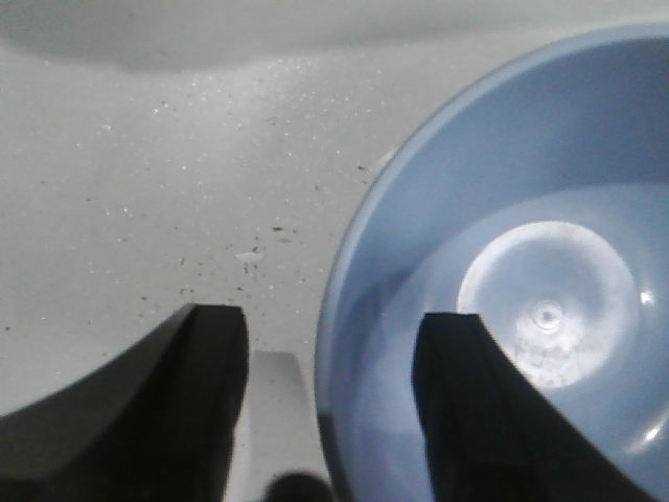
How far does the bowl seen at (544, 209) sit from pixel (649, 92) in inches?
Roughly 1.8 inches.
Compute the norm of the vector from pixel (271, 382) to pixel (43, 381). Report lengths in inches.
Roughly 2.8 inches.
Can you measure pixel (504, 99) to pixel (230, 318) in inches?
Roughly 2.9 inches.
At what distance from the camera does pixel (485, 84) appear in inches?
Roughly 4.2 inches.
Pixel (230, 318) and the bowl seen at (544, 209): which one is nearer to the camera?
Pixel (230, 318).
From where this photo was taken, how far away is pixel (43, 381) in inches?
Roughly 6.3 inches.
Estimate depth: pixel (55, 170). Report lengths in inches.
Roughly 6.2 inches.
